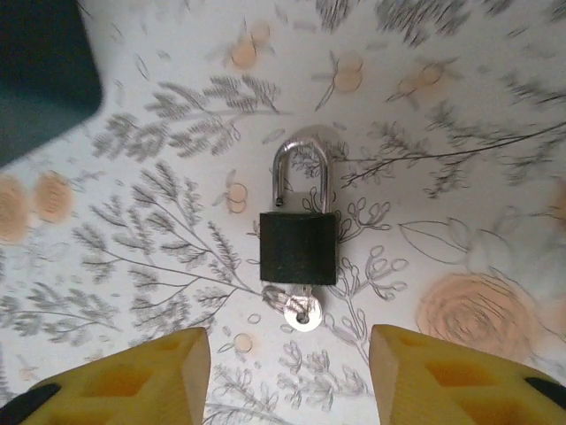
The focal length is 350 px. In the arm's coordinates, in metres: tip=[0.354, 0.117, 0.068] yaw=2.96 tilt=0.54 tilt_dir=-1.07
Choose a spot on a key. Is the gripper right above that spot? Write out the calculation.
Key: at (302, 311)
Spot straight below the gripper: (334, 294)
Error right in the image: about -0.015 m
Error up in the image: about -0.009 m
Image right, in the arm's axes = (cos(yaw), sin(yaw)) = (cos(2.96), sin(2.96)) = (-0.984, 0.181)
Image up, in the arm's axes = (-sin(yaw), cos(yaw)) = (-0.181, -0.984)
Move = error right * image right + error up * image up = -0.015 * (-0.984, 0.181) + (-0.009) * (-0.181, -0.984) = (0.016, 0.006) m
Goal = tip + move = (0.354, 0.117) + (0.016, 0.006) = (0.370, 0.123) m
Length of the move = sqrt(0.016^2 + 0.006^2) = 0.017 m
Lined up (within 0.02 m)? 0.017 < 0.02, so yes
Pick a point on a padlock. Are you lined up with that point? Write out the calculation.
Padlock: at (297, 246)
Spot straight below the gripper: (334, 294)
Error right in the image: about -0.011 m
Error up in the image: about 0.021 m
Image right, in the arm's axes = (cos(yaw), sin(yaw)) = (cos(2.96), sin(2.96)) = (-0.984, 0.181)
Image up, in the arm's axes = (-sin(yaw), cos(yaw)) = (-0.181, -0.984)
Move = error right * image right + error up * image up = -0.011 * (-0.984, 0.181) + 0.021 * (-0.181, -0.984) = (0.007, -0.023) m
Goal = tip + move = (0.354, 0.117) + (0.007, -0.023) = (0.361, 0.094) m
Length of the move = sqrt(0.007^2 + (-0.023)^2) = 0.024 m
Lined up (within 0.02 m)? 0.024 >= 0.02, so no
